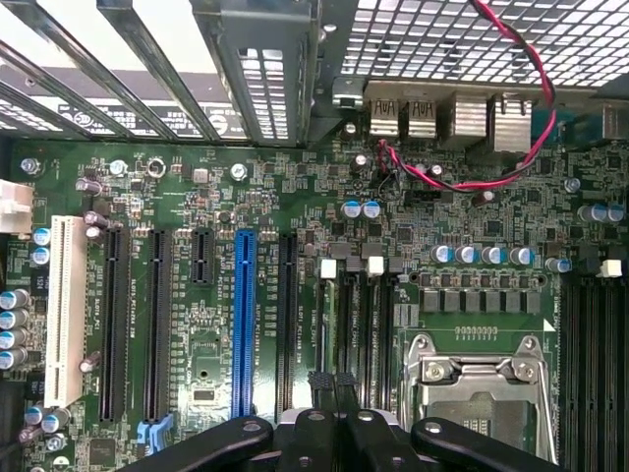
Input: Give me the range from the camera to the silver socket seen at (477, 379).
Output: Maybe 7.4 in.
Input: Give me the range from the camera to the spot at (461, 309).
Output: Maybe 7.5 in.
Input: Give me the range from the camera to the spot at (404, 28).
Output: Maybe 4.8 in.
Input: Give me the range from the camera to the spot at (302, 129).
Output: Maybe 6.6 in.
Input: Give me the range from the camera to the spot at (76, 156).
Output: Maybe 7.4 in.
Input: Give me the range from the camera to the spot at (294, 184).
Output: Maybe 7.6 in.
